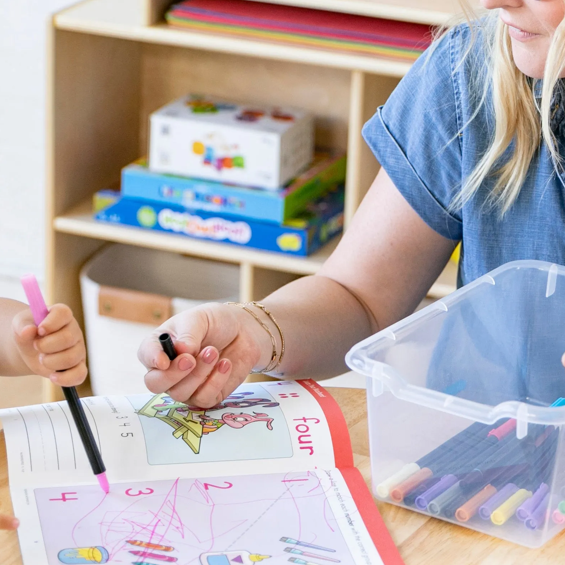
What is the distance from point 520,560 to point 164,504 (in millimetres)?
284

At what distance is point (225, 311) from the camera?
53.5 inches

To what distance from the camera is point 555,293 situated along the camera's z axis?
4.51 feet

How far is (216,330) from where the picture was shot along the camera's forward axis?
1.33 m

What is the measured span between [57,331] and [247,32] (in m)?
1.19

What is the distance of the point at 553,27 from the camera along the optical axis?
1.34m

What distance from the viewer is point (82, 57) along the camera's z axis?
249 cm

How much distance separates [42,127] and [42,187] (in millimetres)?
128

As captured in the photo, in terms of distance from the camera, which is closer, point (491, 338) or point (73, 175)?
point (491, 338)

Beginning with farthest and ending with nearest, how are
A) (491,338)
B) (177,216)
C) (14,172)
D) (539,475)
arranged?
(14,172), (177,216), (491,338), (539,475)

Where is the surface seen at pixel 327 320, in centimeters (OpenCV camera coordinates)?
(5, 4, 150)

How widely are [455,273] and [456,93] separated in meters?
0.94

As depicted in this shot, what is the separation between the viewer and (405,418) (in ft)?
3.76

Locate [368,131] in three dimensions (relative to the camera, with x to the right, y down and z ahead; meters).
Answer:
(0.10, -0.18, 1.61)

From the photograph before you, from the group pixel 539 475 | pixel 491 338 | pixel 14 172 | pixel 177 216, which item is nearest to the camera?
pixel 539 475

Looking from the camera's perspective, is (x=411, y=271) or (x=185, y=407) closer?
(x=185, y=407)

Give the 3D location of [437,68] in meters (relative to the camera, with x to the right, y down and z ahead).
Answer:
(0.17, -0.24, 1.56)

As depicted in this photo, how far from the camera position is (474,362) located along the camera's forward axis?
1369 mm

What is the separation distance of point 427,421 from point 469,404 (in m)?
0.10

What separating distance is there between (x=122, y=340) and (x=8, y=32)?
2.41 ft

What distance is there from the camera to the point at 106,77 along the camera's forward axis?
8.47ft

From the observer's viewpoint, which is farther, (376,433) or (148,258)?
(148,258)

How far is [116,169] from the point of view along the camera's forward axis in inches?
106
